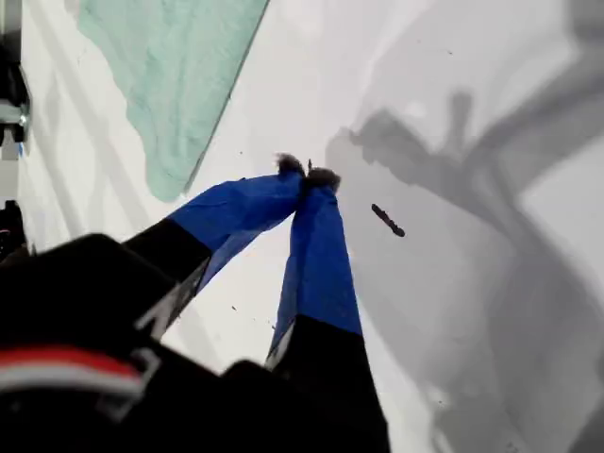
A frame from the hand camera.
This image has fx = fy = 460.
Q1. Need depth of the surface at (x=402, y=175) from the camera.
A1. 18.3 centimetres

Q2. Compare the depth of the surface at (x=246, y=74) and the small dark scrap seen at (x=387, y=219). Which is farther?
A2. The surface at (x=246, y=74)

Q3. Camera-wise, the surface at (x=476, y=28) or the surface at (x=339, y=75), which is closer?
A3. The surface at (x=476, y=28)

Q4. Can you measure the small dark scrap seen at (x=387, y=219) to the surface at (x=490, y=111)?
A4. 5.9 centimetres

Q5. the surface at (x=538, y=206) further from lens than the surface at (x=247, y=63)
A5. No

Q6. Taking 33 centimetres as the threshold, is the surface at (x=490, y=111) beyond it from the camera?
A6. No

